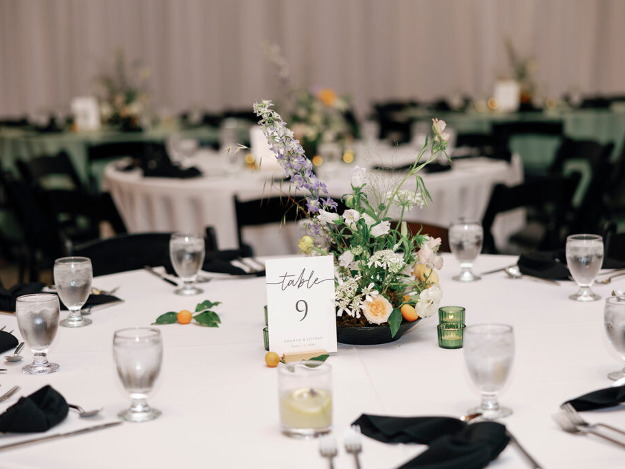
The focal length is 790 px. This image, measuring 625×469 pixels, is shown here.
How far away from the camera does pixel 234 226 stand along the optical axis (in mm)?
3644

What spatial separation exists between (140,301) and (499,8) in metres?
9.81

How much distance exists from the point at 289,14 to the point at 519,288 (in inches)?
362

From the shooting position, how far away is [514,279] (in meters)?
2.11

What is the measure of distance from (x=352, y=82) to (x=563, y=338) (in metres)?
9.47

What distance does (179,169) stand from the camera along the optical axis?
12.7 ft

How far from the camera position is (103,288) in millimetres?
2119

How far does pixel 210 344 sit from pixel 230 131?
264cm

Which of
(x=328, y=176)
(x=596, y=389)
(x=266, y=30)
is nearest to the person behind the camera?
(x=596, y=389)

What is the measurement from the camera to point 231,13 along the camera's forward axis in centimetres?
1057

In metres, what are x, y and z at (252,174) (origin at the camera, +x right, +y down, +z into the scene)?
(-0.30, -0.30, 3.93)

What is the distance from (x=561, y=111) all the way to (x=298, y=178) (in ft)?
20.8

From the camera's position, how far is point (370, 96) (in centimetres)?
1083

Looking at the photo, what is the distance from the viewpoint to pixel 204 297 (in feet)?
6.60

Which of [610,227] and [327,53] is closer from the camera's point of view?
[610,227]

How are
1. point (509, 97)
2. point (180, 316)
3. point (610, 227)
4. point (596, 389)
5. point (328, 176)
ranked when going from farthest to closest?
point (509, 97) → point (328, 176) → point (610, 227) → point (180, 316) → point (596, 389)

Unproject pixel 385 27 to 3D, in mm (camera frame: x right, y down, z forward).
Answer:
(1000, -2841, 10809)

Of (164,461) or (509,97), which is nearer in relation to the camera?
(164,461)

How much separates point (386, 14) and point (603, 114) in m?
4.63

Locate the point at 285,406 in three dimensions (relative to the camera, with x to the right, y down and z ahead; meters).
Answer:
(-0.04, 0.25, 1.15)

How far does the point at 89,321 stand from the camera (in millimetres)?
1804

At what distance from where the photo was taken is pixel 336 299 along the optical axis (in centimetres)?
150

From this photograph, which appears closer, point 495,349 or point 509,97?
point 495,349
